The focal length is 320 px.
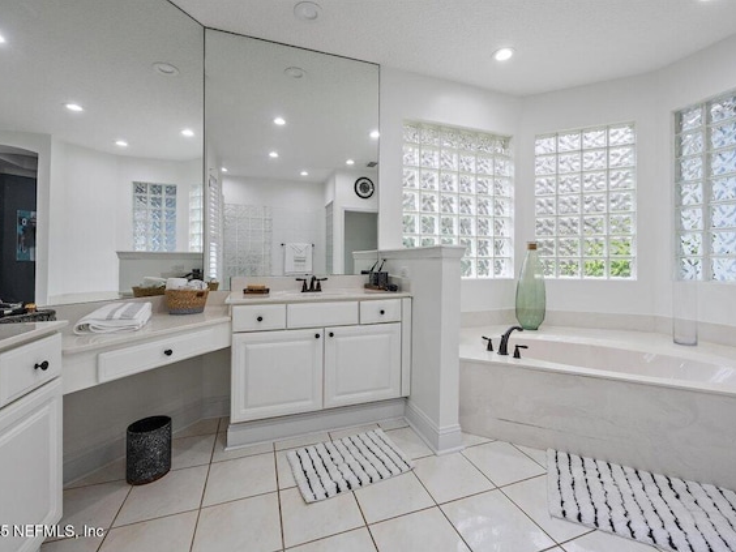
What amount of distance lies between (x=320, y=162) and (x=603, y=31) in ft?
7.02

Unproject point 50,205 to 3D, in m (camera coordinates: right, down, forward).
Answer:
(-1.48, -0.33, 1.54)

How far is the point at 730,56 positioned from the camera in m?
2.14

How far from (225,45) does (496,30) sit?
6.05 feet

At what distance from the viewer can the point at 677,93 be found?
7.99ft

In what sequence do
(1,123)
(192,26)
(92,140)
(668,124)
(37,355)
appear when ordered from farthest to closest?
(668,124) → (192,26) → (92,140) → (1,123) → (37,355)

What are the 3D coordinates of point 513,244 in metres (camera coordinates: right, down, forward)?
(1.38, -0.30, 2.99)

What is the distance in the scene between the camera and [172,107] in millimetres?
2017

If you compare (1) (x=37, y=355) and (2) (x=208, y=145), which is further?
(2) (x=208, y=145)

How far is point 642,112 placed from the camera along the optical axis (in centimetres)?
261

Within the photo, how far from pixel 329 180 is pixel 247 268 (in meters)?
0.90

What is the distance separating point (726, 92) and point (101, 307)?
419 centimetres

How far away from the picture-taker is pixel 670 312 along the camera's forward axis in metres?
2.49

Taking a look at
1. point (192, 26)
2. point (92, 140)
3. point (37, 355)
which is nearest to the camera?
point (37, 355)

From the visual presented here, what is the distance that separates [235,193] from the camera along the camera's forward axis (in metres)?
2.26

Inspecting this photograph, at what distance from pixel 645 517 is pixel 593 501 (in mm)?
180

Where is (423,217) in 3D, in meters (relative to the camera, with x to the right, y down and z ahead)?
(0.50, -0.52, 2.84)

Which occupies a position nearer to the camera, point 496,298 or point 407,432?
point 407,432

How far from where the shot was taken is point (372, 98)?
255cm

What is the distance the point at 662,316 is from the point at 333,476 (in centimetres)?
282

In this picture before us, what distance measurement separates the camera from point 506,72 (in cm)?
258

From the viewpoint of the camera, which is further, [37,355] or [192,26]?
[192,26]

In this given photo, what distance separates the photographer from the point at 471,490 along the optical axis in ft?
4.85
